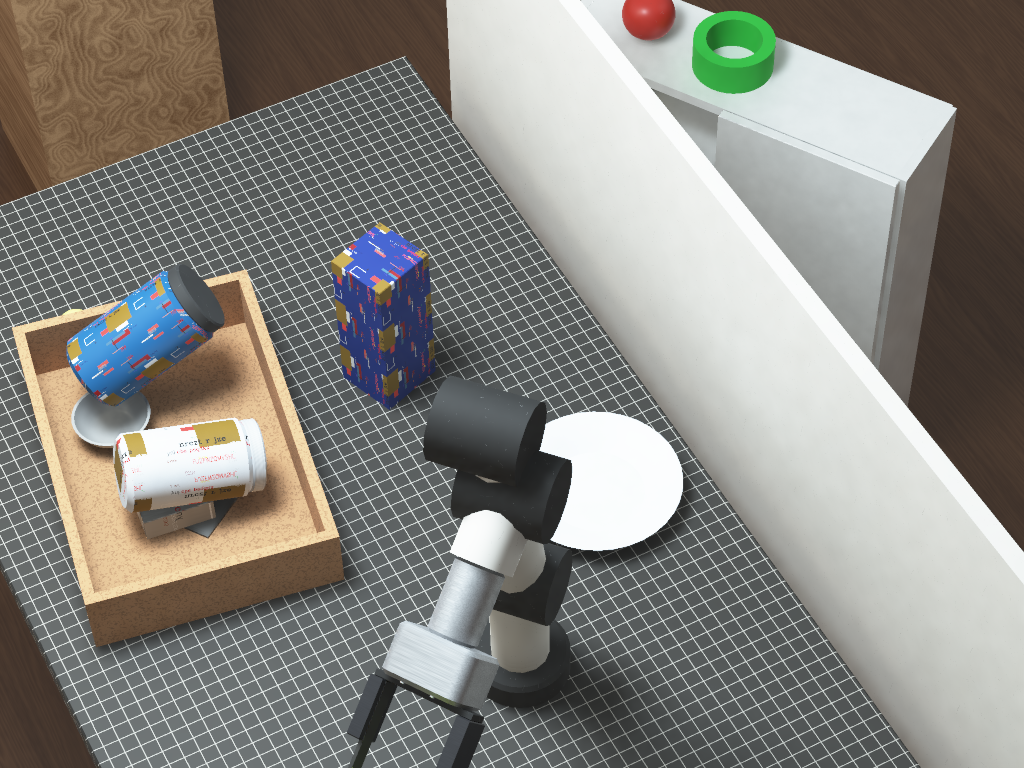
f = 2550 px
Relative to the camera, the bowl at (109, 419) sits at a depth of 2.75 m.
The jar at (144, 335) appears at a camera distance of 2.66 m.
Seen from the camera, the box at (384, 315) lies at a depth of 2.64 m.
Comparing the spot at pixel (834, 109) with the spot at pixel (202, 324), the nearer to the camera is the spot at pixel (202, 324).
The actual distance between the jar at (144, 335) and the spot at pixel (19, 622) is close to 1.16 m.
